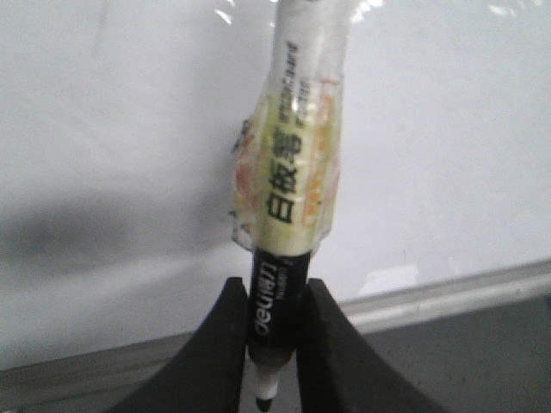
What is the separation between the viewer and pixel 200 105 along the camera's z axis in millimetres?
143

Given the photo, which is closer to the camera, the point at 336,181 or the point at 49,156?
the point at 336,181

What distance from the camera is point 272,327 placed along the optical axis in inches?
4.23

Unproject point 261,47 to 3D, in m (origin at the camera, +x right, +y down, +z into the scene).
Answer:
(-0.005, -0.046, 0.139)

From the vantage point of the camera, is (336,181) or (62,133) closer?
(336,181)

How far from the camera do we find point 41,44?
0.125m

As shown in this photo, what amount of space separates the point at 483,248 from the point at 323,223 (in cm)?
13.1

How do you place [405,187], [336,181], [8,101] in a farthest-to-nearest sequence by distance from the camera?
1. [405,187]
2. [8,101]
3. [336,181]

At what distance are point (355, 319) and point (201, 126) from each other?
119 millimetres

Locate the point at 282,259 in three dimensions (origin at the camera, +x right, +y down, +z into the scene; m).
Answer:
(0.002, 0.017, 0.100)

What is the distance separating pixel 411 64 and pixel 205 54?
0.234ft

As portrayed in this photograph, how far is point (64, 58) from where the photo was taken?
0.128 metres

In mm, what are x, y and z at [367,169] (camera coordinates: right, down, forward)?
(36, -8, 167)

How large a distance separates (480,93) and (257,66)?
8.6cm

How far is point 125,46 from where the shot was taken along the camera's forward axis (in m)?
0.129

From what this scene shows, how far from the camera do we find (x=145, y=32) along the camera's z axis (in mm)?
129

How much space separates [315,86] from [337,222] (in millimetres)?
100

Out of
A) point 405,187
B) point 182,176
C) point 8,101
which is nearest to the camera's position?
point 8,101

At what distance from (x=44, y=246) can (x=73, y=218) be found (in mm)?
16

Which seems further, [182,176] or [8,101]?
[182,176]

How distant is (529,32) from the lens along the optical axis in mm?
153

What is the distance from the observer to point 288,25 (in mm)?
82

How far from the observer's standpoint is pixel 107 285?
6.67 inches
